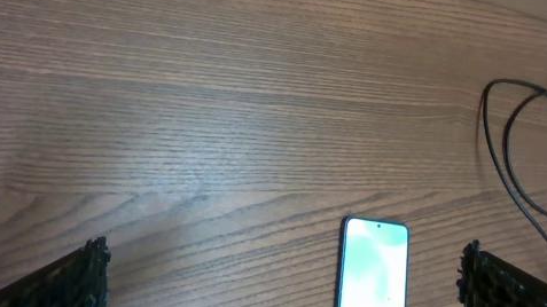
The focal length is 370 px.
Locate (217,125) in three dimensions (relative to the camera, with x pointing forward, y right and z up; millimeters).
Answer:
(325, -48, 25)

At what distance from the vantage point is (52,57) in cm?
28.4

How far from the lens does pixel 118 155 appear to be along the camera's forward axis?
0.292 meters

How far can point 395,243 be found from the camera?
1.195 feet

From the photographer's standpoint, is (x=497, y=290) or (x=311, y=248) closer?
(x=497, y=290)

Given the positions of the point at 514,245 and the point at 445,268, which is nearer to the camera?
the point at 445,268

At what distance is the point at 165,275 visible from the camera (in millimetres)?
293

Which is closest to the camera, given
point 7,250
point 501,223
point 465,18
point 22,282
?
point 22,282

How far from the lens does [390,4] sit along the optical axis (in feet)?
1.384

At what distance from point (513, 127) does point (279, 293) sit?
1.227 ft

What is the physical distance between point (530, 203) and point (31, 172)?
536 mm

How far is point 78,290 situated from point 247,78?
0.899 ft

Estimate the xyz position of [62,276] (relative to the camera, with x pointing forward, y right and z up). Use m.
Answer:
(0.081, -0.044, -0.026)

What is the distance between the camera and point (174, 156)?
308 millimetres

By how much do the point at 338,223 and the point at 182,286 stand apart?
0.149 metres

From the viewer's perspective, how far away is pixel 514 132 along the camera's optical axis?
0.471 meters

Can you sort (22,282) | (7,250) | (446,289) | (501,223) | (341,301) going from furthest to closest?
(501,223) > (446,289) > (341,301) > (7,250) > (22,282)

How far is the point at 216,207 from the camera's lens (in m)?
0.314

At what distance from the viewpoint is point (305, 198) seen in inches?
13.62

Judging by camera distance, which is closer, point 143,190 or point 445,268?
point 143,190

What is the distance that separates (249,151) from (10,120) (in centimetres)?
17.8

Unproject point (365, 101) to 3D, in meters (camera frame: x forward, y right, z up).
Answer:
(0.388, 0.097, 0.055)

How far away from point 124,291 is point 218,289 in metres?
0.070
